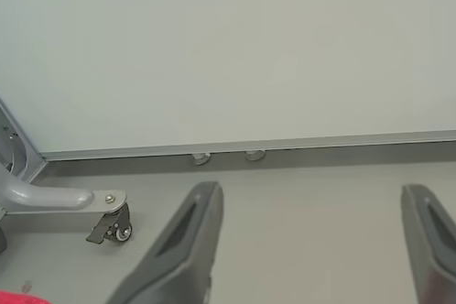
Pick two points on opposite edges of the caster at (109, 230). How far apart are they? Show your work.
Actual size ≈ 6.5 cm
Edges: (90, 242), (129, 219)
Size in pixels = √((129 − 90)² + (242 − 219)²) = 45 px
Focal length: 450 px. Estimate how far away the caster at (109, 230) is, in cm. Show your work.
Depth = focal length × actual size ÷ size in pixels = 450 × 6.5 ÷ 45 = 65.0 cm
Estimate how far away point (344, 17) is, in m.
0.571
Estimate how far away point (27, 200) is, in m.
0.694
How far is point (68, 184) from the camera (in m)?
0.856
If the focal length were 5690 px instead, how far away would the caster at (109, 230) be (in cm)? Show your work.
Depth = focal length × actual size ÷ size in pixels = 5690 × 6.5 ÷ 45 = 821.9 cm
